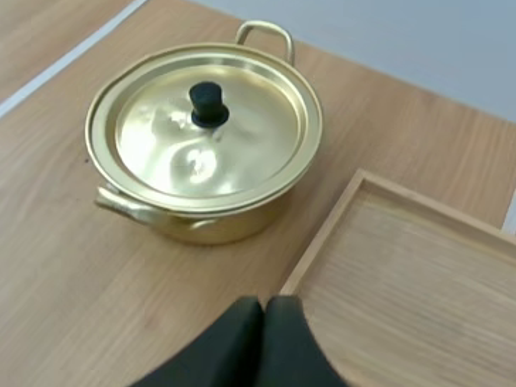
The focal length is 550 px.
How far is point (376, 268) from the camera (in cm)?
40.7
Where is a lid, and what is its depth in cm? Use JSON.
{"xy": [172, 139], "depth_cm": 38.6}
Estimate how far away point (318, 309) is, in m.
0.38
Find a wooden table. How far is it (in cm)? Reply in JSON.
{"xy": [2, 253], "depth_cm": 39.9}
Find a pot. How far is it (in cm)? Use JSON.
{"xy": [216, 227], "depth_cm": 38.4}
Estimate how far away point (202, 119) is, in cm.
39.0
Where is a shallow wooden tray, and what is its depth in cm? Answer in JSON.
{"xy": [496, 338], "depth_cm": 37.9}
